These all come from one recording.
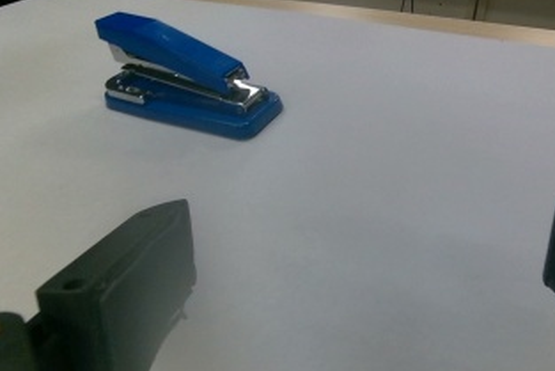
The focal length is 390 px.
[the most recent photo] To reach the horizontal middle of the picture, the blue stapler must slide right.
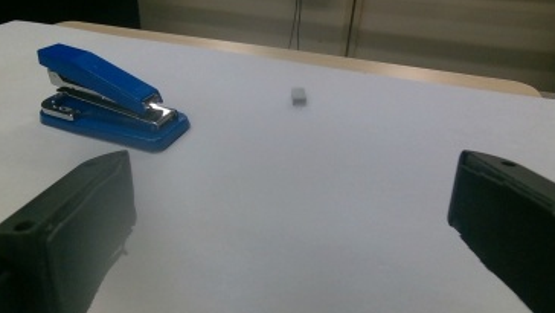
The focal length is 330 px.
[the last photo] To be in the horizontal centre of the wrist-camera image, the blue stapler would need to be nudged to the right.
